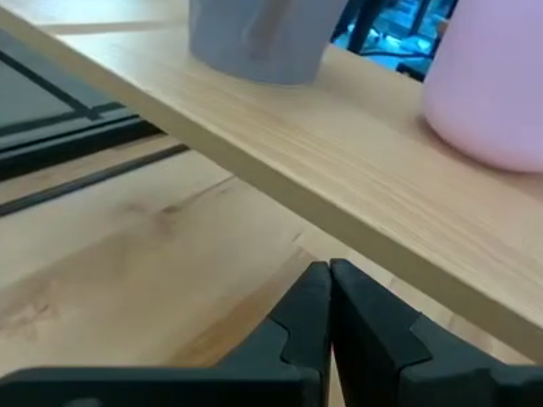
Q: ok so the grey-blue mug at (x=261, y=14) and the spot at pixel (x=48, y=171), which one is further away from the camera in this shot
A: The spot at pixel (x=48, y=171).
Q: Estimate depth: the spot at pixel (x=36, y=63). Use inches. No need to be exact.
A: Approximately 96 inches.
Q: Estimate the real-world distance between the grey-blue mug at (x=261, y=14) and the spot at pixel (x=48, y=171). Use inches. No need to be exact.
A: Approximately 10 inches.
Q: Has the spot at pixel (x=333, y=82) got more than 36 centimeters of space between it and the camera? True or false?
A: False.
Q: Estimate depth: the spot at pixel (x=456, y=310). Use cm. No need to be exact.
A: Approximately 14 centimeters.
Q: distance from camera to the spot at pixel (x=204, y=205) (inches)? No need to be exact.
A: Approximately 15 inches.
